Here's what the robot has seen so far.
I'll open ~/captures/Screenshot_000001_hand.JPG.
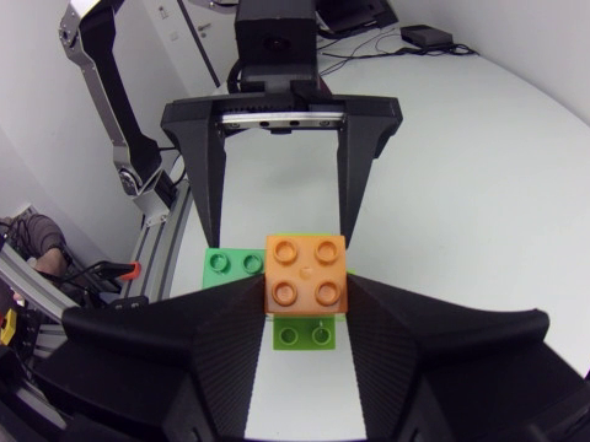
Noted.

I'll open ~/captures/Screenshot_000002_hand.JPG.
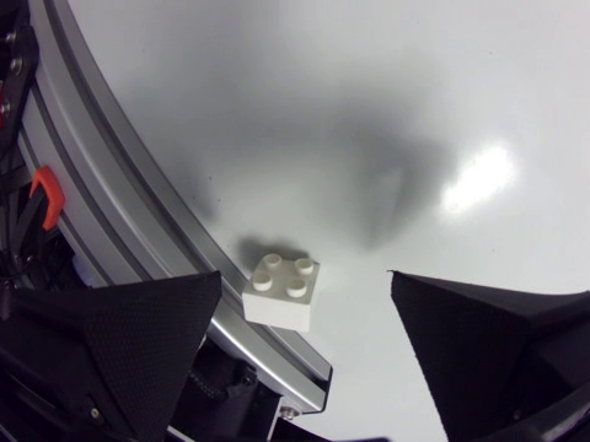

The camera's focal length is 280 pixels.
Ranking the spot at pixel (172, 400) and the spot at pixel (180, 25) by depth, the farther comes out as the spot at pixel (180, 25).
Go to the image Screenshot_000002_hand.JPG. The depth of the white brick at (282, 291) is 5 in.
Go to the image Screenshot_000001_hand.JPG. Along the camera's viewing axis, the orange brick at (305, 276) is 4 in out.
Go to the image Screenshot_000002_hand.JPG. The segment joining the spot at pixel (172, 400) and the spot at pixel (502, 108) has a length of 7 in.
